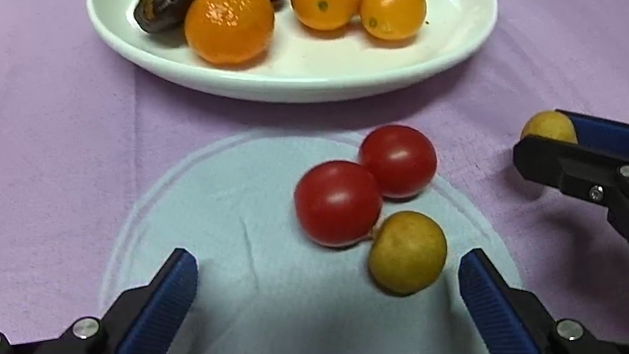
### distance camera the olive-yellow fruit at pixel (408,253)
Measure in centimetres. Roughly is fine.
11 cm, roughly.

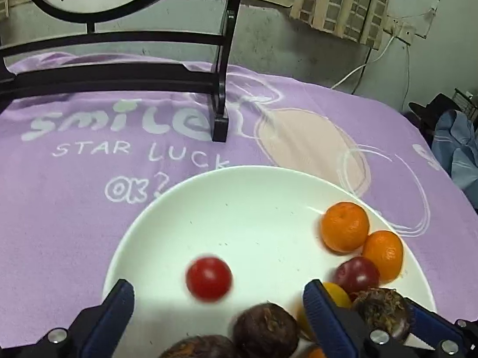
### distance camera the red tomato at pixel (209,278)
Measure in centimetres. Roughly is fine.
17 cm, roughly.

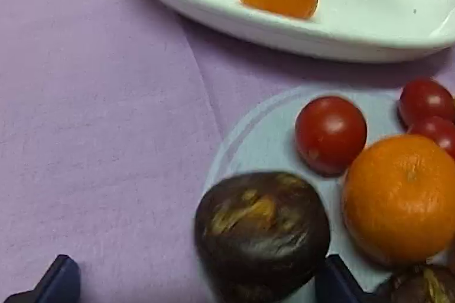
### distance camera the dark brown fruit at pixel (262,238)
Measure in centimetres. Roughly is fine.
10 cm, roughly.

